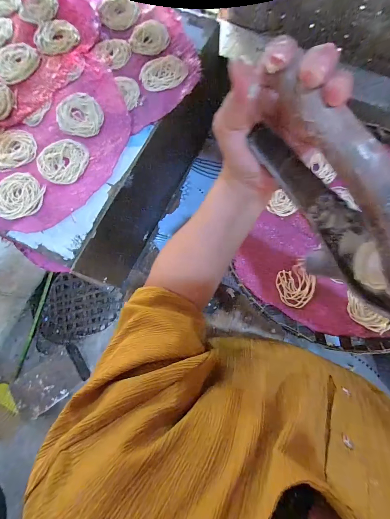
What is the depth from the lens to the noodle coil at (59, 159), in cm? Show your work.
Edge pixels: (36, 161), (89, 161)
Actual span across the line of sight ≈ 8.3 cm
Apparent span = 89 − 36 = 53 px
Focal length ≈ 250 px
Depth = focal length × actual span / apparent span = 250 × 8.3 / 53 = 39.2 cm
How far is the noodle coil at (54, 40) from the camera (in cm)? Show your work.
Edge pixels: (33, 38), (80, 38)
Actual span across the line of sight ≈ 8.2 cm
Apparent span = 80 − 33 = 47 px
Depth = focal length × actual span / apparent span = 250 × 8.2 / 47 = 43.6 cm
